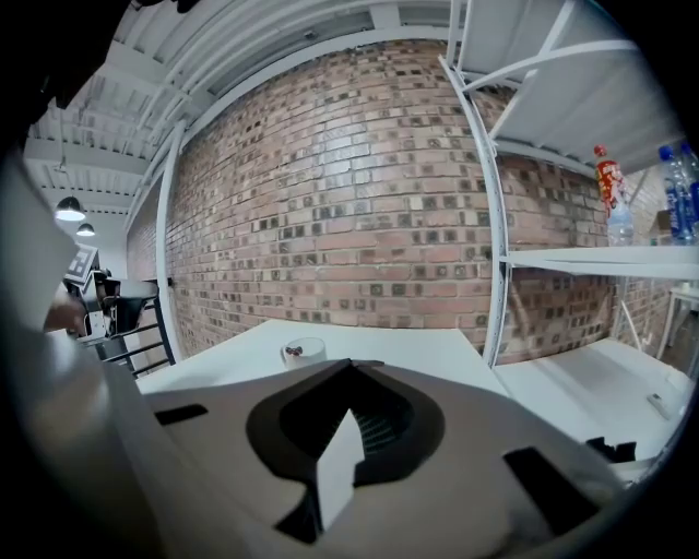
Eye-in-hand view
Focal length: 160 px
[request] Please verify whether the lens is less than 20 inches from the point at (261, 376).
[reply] Yes
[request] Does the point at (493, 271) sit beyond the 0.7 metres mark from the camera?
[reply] No
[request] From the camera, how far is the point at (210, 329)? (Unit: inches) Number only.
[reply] 38.6
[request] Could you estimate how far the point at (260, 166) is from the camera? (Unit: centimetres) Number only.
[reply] 71.6
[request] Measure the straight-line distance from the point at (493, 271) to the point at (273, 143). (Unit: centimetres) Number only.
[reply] 114.5
